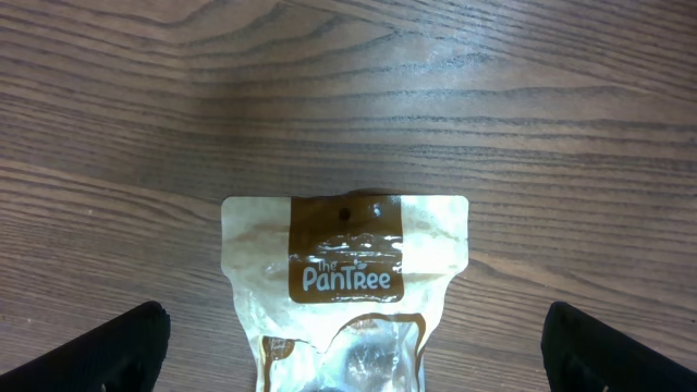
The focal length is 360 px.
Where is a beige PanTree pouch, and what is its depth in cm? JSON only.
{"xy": [342, 262], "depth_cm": 21.3}
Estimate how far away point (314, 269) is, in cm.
21.3
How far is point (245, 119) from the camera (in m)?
0.210
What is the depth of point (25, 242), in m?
0.233
